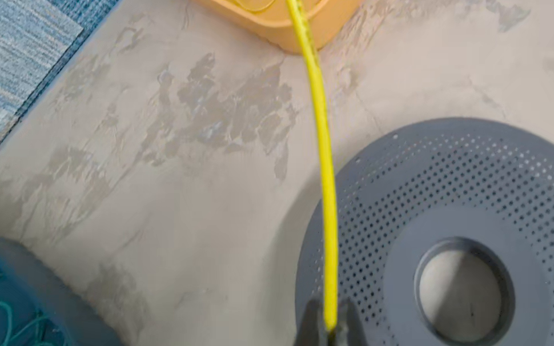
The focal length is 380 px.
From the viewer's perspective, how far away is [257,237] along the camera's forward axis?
35.0 centimetres

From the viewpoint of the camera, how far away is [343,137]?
0.34 m

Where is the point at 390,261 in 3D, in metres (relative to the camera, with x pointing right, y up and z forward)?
(0.069, -0.049, 0.237)

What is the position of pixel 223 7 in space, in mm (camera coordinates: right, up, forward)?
(-53, 153, 370)

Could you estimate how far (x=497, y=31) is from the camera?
1.015 feet

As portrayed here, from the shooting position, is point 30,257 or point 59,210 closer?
point 30,257

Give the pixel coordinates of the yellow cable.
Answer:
[312, 56]

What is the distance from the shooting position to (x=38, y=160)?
48.3 centimetres

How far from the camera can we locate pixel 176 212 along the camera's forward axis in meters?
0.39

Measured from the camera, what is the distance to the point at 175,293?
1.202 ft

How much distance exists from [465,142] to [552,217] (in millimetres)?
62

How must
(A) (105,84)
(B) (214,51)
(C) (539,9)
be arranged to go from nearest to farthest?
(C) (539,9) → (B) (214,51) → (A) (105,84)

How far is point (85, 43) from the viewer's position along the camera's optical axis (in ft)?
1.73

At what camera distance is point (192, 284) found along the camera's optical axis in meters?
0.36

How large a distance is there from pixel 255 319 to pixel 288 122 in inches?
6.22

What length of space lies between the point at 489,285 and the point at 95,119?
427 millimetres

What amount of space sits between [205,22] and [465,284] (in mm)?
371

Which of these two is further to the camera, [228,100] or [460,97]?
[228,100]
